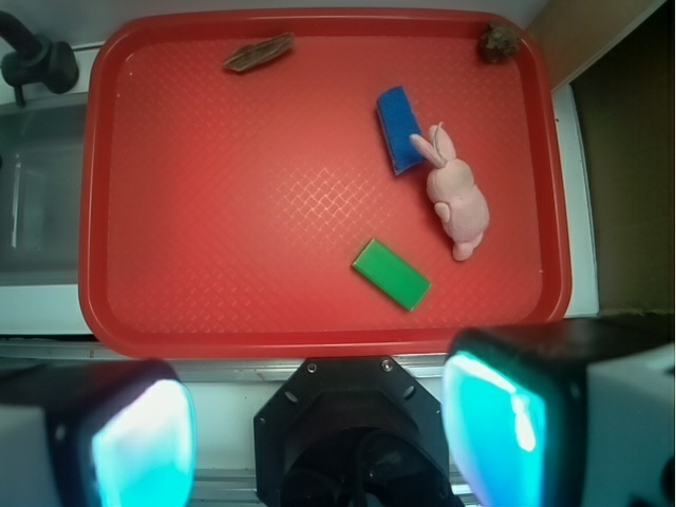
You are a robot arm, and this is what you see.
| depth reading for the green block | 28.6 centimetres |
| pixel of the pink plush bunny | (456,202) |
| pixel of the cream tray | not in frame |
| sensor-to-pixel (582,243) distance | 30.9 centimetres |
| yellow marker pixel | can't see any yellow marker |
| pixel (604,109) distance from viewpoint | 28.7 centimetres |
